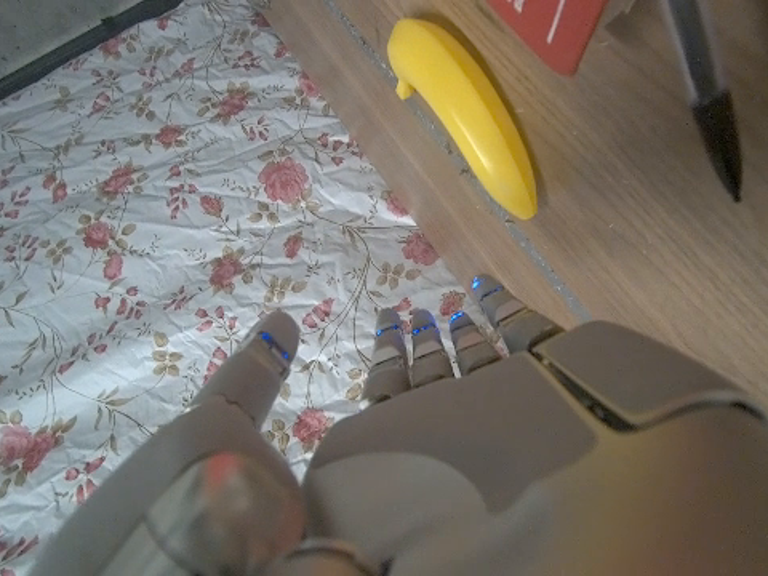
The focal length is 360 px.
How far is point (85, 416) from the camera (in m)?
0.539
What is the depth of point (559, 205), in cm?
23.2
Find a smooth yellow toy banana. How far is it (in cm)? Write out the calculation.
Pixel: (437, 71)
Endpoints: (393, 30), (535, 185)
Apparent size = √((535 - 393)² + (185 - 30)²) = 210 px
Physical size ≈ 13.4 cm
Depth = focal length × physical size / apparent size = 360 × 13.4 / 210 = 23.0 cm
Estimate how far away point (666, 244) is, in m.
0.174
